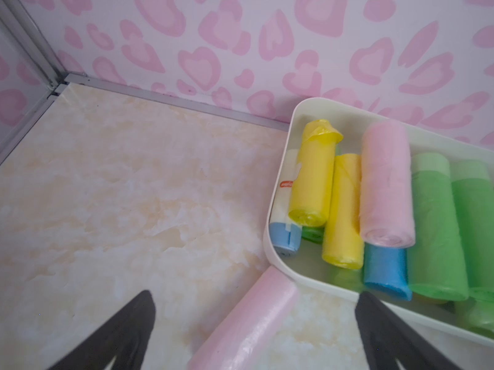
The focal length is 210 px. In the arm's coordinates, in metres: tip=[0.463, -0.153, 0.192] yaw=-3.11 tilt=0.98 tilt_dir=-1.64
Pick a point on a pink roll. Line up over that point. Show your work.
Pink roll: pixel (231, 350)
Going straight down, the gripper lands at: (233, 304)
Gap right in the image ~ -0.003 m
Gap up in the image ~ -0.036 m
Image right, in the arm's axes = (cos(yaw), sin(yaw)) = (cos(-3.11), sin(-3.11)) = (-1.000, -0.032)
Image up, in the arm's axes = (-sin(yaw), cos(yaw)) = (0.032, -1.000)
Move = gap right * image right + gap up * image up = -0.003 * (-1.000, -0.032) + (-0.036) * (0.032, -1.000) = (0.002, 0.036) m
Target = tip + move = (0.463, -0.153) + (0.002, 0.036) = (0.465, -0.117) m
Length of the move = sqrt(0.002**2 + 0.036**2) = 0.036 m
Lined up to begin with (within 0.02 m)? 0.036 >= 0.02, so no
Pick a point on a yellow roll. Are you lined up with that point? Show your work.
Yellow roll: pixel (311, 185)
Going straight down, the gripper lands at: (233, 304)
Gap right in the image ~ 0.081 m
Gap up in the image ~ 0.114 m
Image right, in the arm's axes = (cos(yaw), sin(yaw)) = (cos(-3.11), sin(-3.11)) = (-1.000, -0.032)
Image up, in the arm's axes = (-sin(yaw), cos(yaw)) = (0.032, -1.000)
Move = gap right * image right + gap up * image up = 0.081 * (-1.000, -0.032) + 0.114 * (0.032, -1.000) = (-0.077, -0.117) m
Target = tip + move = (0.463, -0.153) + (-0.077, -0.117) = (0.386, -0.270) m
Length of the move = sqrt((-0.077)**2 + (-0.117)**2) = 0.140 m
Lined up (within 0.02 m)? 0.140 >= 0.02, so no
